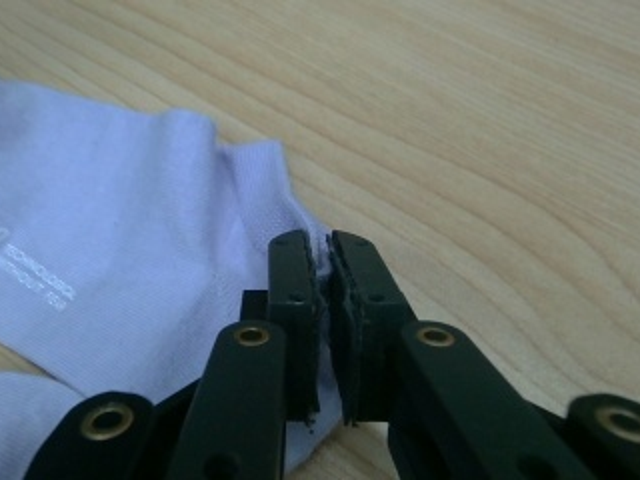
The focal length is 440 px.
1. The point at [55, 139] and the sock located at [77, 231]: which one is nearer to the camera?
sock located at [77, 231]
2. So which is further, the point at [475, 65] or the point at [1, 243]?
point at [475, 65]
3. How far away from the viewer does the point at [97, 283] sit in inches?
3.9
4. For this image, is the camera closer to the point at [367, 253] or not, when compared with the point at [69, 207]? Answer yes or no.
yes
5. At what distance from the camera does the point at [171, 75] appear in inches?
6.2
6. Give me the direct distance from the point at [55, 139] to the sock located at [77, 231]. Report lengths in inches.
1.7
7. How far does the point at [1, 243] sit from the point at [367, 253] in inches?
3.7
